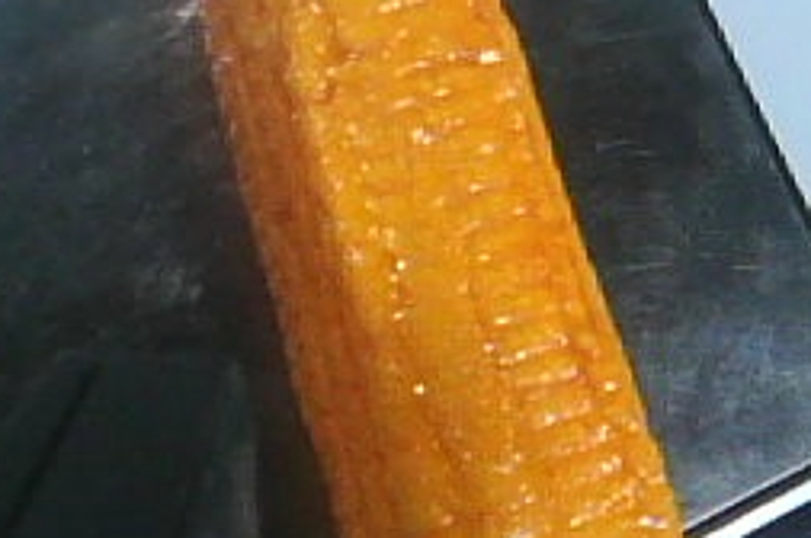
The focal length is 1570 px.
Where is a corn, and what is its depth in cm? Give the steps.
Position in the image: (501, 501)
Edge pixels: (266, 275), (564, 184)
Size in pixels = sqrt((564 - 266)^2 + (275 - 184)^2) = 312 px
Real size ≈ 3.9 cm
Depth = focal length * real size / size in pixels = 1570 * 3.9 / 312 = 19.6 cm
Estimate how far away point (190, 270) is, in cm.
22.1
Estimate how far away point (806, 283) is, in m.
0.24
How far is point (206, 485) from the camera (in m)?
0.10
